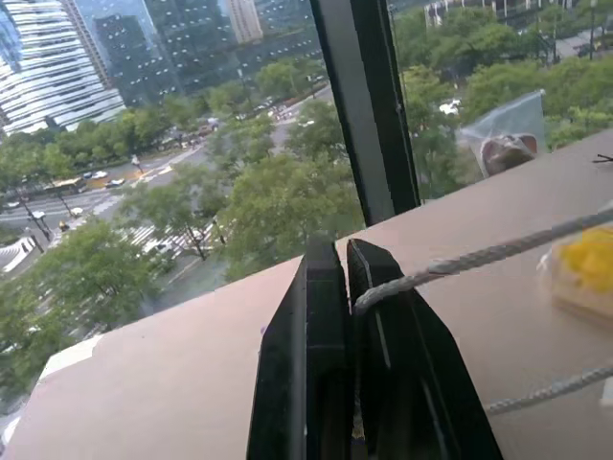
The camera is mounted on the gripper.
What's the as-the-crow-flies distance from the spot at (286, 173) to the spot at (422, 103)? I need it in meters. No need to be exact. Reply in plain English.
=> It's about 0.38 m.
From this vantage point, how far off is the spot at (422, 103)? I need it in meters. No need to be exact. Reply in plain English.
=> 0.93 m from the camera.
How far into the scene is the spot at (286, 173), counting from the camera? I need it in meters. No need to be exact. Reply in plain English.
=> It's about 0.97 m away.
